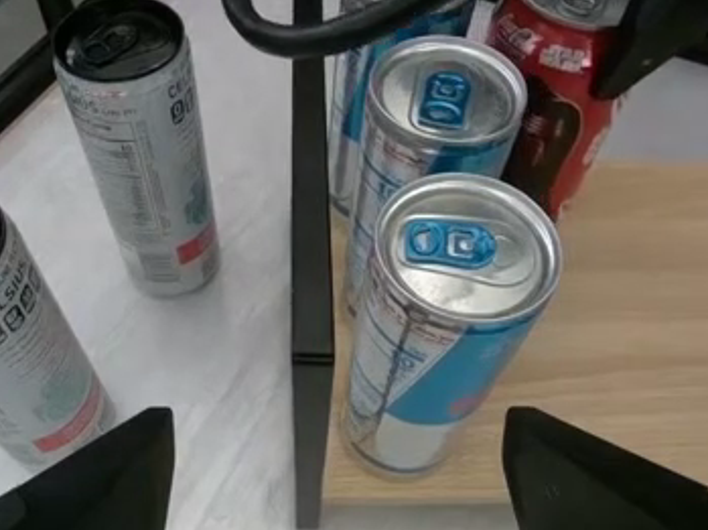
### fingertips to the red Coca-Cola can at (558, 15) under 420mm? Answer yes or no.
yes

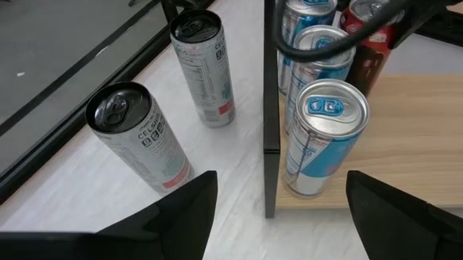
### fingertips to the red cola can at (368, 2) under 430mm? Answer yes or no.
yes

